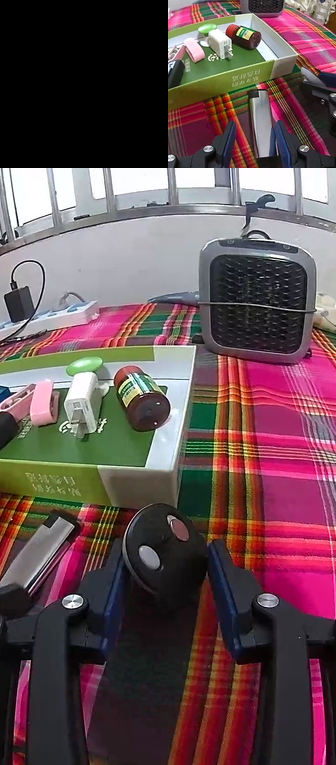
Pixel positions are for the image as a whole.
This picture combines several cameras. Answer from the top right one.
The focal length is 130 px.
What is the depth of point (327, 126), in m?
0.136
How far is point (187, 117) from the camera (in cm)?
13.1
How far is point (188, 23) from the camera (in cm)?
26.0
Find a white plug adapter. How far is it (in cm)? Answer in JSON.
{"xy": [220, 43], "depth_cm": 16.4}
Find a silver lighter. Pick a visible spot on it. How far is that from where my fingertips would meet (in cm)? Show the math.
Where the fingertips would meet: pixel (254, 124), depth ≈ 13.1 cm
Silver lighter: pixel (261, 124), depth ≈ 12.6 cm
Forward = object depth - fingertip depth = 12.6 - 13.1 = -0.5 cm
Right of the fingertips ≈ 0.7 cm
Down from the fingertips ≈ -0.1 cm
Distance = √(forward² + right² + down²) = √((-0.5)² + 0.7² + (-0.1)²) = 0.9 cm
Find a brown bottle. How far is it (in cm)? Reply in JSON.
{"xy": [243, 37], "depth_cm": 18.7}
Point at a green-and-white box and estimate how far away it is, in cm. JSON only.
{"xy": [221, 82], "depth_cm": 13.4}
